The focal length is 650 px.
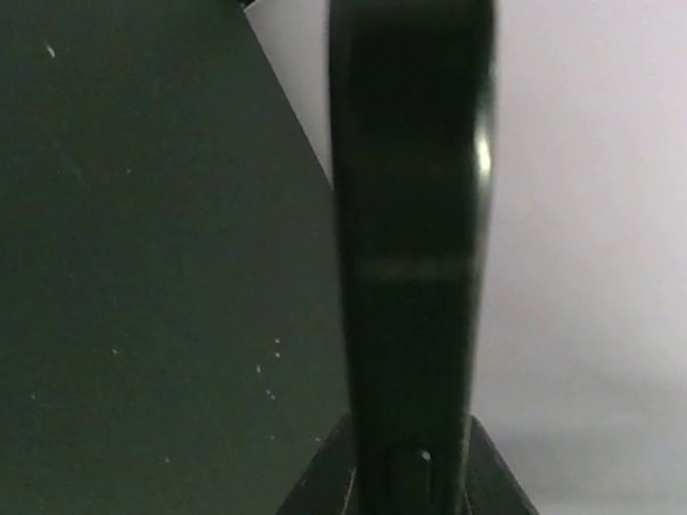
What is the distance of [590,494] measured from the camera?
78.8 centimetres

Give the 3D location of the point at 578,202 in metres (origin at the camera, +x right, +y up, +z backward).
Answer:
(0.267, 0.062, -0.715)

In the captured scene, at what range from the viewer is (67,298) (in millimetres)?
458

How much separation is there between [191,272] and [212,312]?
3.8 centimetres

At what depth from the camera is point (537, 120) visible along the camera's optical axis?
0.714 meters

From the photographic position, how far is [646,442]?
29.15 inches

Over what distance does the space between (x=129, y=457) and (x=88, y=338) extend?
3.31 inches

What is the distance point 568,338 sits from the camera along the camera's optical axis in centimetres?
75.4

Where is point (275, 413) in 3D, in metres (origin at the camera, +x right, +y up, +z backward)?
(-0.057, -0.132, -0.570)

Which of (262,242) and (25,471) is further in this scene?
(262,242)

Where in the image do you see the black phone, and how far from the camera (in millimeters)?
[413, 151], 41 millimeters

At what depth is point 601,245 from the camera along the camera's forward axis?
2.339ft

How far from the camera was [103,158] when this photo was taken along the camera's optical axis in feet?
1.747

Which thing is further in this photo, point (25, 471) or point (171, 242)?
point (171, 242)

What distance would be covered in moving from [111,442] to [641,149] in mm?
575

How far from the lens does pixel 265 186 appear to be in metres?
0.688

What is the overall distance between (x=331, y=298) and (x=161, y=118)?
0.822ft

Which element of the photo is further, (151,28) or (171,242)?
(151,28)
